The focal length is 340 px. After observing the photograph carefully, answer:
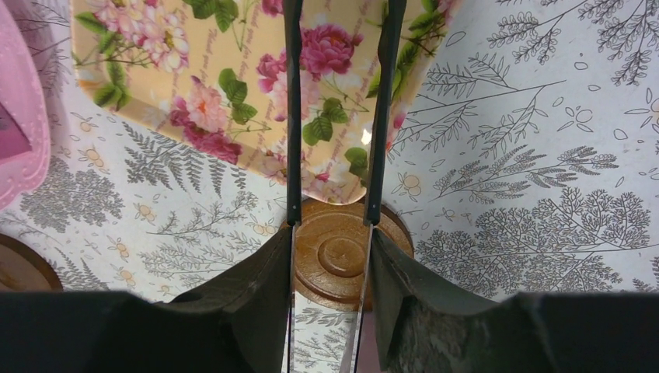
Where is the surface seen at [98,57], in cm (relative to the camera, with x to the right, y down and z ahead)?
(-15.9, -9.1, 22.6)

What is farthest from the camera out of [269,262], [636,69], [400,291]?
[636,69]

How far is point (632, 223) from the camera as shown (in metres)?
0.217

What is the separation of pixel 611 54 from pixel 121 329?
238 millimetres

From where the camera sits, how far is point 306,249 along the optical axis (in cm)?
26.8

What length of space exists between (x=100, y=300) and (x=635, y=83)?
0.248 metres

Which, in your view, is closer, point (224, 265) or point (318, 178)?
point (318, 178)

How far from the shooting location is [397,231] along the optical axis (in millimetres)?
241

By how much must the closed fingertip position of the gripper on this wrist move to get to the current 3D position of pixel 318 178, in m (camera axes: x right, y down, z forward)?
(-0.009, -0.027, 0.090)

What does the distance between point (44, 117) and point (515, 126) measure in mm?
325

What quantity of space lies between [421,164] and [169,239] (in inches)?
9.06

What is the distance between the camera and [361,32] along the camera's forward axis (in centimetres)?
19.0

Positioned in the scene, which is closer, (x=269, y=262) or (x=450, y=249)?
(x=269, y=262)

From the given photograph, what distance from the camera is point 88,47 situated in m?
0.219

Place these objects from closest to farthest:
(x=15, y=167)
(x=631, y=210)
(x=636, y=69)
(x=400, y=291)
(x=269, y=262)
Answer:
(x=400, y=291) < (x=269, y=262) < (x=636, y=69) < (x=631, y=210) < (x=15, y=167)

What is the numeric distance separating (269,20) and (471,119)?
13.5 cm

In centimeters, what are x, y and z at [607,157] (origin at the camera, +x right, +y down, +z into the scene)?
(16.6, -2.0, 20.1)

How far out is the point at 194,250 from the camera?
11.97 inches

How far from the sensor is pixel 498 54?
186mm

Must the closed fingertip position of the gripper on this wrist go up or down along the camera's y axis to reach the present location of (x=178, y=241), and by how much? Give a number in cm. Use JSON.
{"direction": "down", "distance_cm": 2.8}

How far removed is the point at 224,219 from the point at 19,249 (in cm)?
24.2

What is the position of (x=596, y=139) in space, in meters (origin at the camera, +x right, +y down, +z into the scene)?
(0.157, -0.030, 0.198)

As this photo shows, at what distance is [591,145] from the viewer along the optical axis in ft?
0.655

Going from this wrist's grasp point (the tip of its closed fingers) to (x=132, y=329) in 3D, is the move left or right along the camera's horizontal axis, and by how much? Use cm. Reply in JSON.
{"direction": "left", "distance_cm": 2.0}

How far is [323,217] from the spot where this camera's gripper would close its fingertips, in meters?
0.099

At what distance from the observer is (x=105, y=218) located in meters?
0.306
